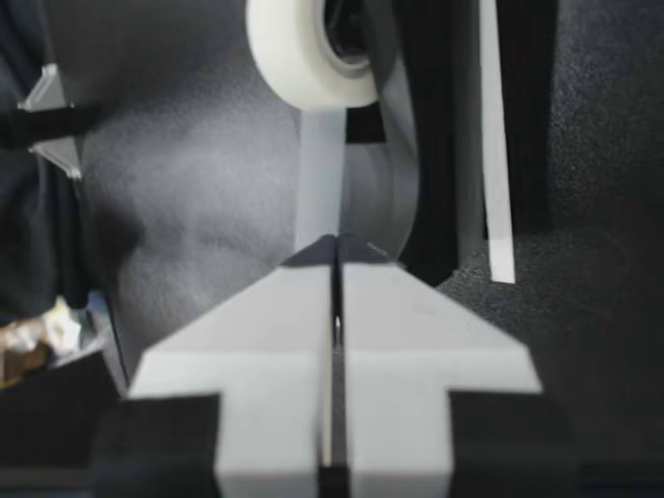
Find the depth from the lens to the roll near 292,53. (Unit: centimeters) Approx. 18.1 cm.
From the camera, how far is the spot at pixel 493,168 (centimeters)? Approx. 21.9 cm.
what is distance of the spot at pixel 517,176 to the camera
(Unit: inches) Approx. 8.5 in.
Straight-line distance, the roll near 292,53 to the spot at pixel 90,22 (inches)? Approx. 9.6 in.
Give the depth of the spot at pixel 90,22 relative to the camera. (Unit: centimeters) Approx. 37.6 cm.
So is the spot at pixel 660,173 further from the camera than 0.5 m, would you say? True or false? False.
